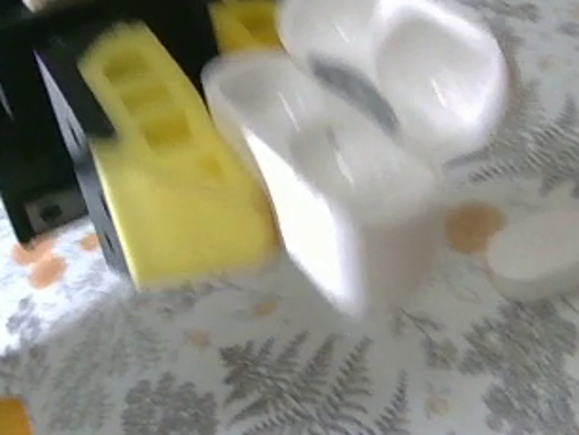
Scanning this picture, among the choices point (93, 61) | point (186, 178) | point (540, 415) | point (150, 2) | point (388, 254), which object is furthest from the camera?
point (540, 415)

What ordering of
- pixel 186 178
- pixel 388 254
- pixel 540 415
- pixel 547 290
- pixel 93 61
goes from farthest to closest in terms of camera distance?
pixel 547 290 → pixel 540 415 → pixel 93 61 → pixel 186 178 → pixel 388 254

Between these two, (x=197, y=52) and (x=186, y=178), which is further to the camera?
(x=197, y=52)

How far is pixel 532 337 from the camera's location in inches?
14.69

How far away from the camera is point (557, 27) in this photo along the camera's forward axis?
54.5cm

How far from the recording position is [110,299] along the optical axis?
0.499 m

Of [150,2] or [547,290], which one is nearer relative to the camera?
[150,2]

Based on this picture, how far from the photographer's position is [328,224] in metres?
0.118

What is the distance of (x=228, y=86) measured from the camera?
0.470 feet

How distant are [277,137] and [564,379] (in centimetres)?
27.2

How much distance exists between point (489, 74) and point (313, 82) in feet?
0.127

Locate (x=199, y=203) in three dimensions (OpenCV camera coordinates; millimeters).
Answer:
(-17, -3, 140)

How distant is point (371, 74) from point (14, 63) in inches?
3.73

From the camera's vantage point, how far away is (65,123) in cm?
16.2

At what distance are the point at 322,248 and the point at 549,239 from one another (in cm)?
28.7

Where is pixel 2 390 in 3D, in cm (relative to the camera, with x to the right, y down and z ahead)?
(-17.9, 10.7, 47.3)

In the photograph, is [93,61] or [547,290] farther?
[547,290]

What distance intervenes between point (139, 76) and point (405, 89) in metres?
0.063

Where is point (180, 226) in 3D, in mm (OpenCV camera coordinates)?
(-21, 1, 144)

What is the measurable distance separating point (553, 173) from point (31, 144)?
339 mm

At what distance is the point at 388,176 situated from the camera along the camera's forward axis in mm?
120

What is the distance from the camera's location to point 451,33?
4.60 inches

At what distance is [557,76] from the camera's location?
50.4 cm
